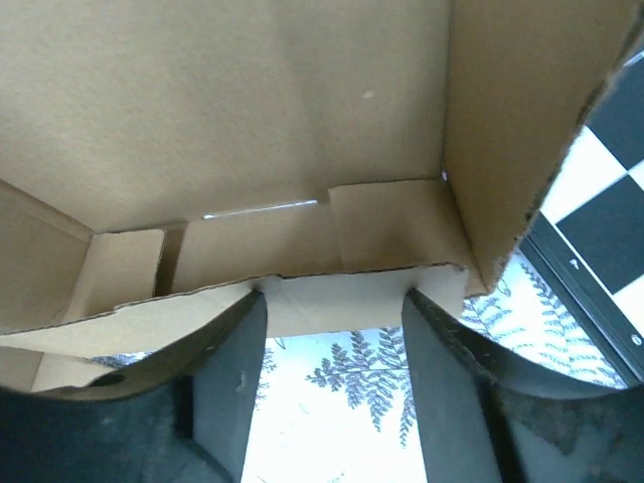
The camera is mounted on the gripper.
Could you work out the distance between the spot at (265, 248) and the spot at (165, 396), in mm?
about 147 millimetres
Relative to the camera, is the spot at (265, 248) nearer than the spot at (165, 396)?
no
In this picture, how far from the camera is the spot at (469, 69), in mm?
about 120 millimetres
camera distance: the spot at (162, 441) less than the spot at (372, 236)?
yes
From this vantage point, how far off is the spot at (415, 328), in mm?
about 123 millimetres
